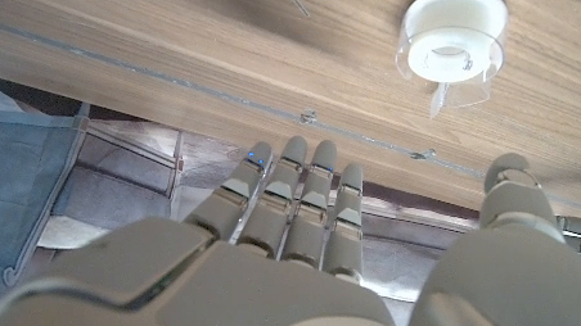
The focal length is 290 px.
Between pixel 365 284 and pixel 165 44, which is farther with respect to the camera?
pixel 365 284

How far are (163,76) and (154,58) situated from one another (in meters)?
0.04

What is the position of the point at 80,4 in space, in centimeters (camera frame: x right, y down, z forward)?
(-16.1, -11.2, 26.8)

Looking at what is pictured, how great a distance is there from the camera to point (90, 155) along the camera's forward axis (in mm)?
600

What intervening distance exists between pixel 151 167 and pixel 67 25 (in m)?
0.34

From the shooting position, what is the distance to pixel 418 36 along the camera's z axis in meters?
0.15

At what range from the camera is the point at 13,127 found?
0.61m

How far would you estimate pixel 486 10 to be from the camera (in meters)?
0.13

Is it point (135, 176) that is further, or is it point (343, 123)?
point (135, 176)

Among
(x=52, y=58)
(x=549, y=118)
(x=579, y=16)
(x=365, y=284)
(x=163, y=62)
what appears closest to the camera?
(x=579, y=16)

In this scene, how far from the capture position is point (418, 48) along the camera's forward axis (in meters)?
0.15

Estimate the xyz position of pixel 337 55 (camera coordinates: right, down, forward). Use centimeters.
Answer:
(3.8, -7.5, 22.5)

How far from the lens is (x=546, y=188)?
374 millimetres

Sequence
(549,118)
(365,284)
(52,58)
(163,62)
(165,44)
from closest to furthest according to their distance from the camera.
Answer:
(549,118) → (165,44) → (163,62) → (52,58) → (365,284)

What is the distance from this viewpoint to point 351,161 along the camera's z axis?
519 millimetres

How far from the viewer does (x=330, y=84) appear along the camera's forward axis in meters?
0.27

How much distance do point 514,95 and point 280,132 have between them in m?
0.32

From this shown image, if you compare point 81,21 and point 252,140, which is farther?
point 252,140

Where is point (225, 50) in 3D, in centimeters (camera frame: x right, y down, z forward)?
(-5.3, -8.7, 26.9)

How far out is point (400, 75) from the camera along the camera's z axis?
22.2cm

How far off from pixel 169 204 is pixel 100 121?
18.8cm

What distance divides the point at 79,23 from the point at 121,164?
35.1 centimetres

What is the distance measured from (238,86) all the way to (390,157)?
0.795 feet
